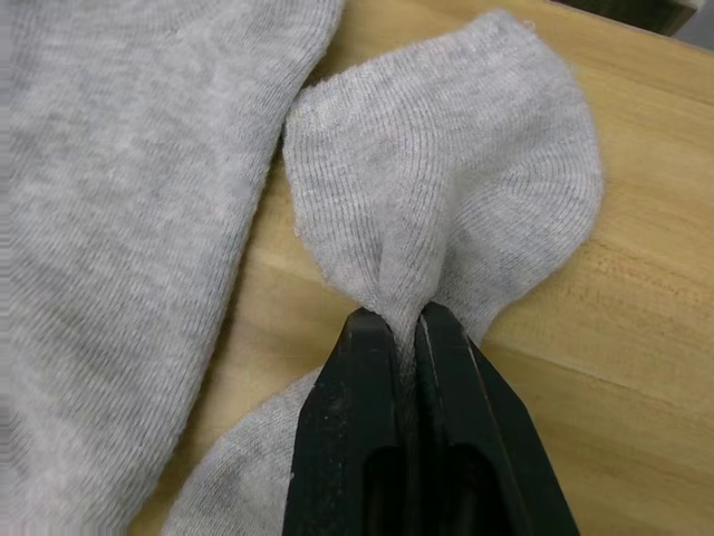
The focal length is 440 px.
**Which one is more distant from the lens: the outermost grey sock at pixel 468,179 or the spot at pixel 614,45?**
the spot at pixel 614,45

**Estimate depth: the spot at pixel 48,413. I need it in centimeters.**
8.4 centimeters

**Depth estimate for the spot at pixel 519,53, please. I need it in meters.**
0.107 meters

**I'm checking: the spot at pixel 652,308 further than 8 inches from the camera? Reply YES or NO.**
NO

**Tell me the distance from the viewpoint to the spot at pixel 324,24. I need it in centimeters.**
10.2 centimeters

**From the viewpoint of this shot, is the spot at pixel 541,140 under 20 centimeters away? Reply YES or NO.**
YES

